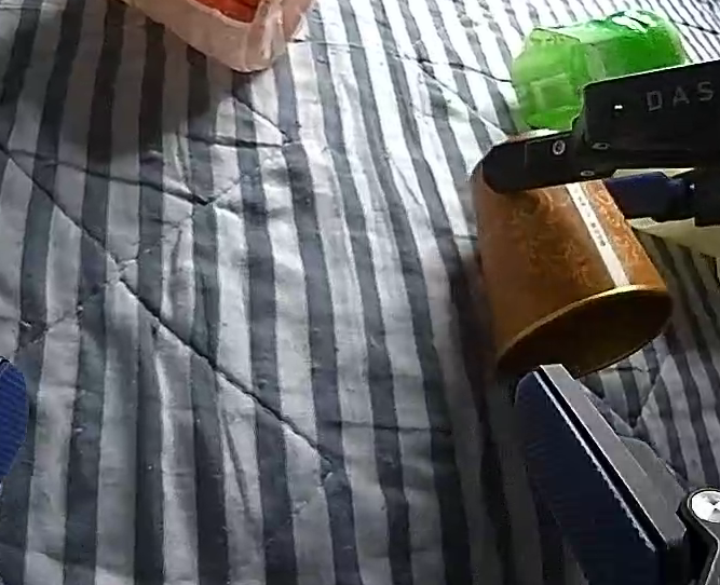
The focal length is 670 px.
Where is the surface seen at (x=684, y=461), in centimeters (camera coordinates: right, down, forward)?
(16.0, 8.8, 29.2)

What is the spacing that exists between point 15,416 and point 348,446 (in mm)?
143

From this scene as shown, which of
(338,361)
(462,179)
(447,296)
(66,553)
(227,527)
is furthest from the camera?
(462,179)

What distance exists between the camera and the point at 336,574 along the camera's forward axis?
213mm

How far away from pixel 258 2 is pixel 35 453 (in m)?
0.196

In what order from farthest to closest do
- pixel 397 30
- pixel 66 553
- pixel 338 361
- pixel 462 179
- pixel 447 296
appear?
pixel 397 30 → pixel 462 179 → pixel 447 296 → pixel 338 361 → pixel 66 553

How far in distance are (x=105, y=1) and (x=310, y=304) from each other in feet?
0.636

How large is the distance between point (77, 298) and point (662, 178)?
0.805 ft

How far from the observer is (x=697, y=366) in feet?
1.066

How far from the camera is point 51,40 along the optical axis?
0.903 ft

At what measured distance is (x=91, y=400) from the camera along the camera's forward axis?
21.0 centimetres

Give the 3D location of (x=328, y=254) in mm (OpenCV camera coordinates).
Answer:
(-13, -16, 274)

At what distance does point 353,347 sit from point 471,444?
61mm

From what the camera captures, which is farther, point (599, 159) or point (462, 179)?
point (462, 179)

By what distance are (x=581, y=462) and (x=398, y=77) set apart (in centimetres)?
28.9

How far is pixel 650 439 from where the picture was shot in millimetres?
290

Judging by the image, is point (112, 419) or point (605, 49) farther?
point (605, 49)

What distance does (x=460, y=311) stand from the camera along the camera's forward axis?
0.934 ft

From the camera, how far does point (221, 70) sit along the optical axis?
1.004 ft

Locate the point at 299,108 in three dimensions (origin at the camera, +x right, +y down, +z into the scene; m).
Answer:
(-0.029, -0.089, 0.312)

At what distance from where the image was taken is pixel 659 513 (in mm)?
83

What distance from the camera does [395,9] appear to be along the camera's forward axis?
1.270 feet
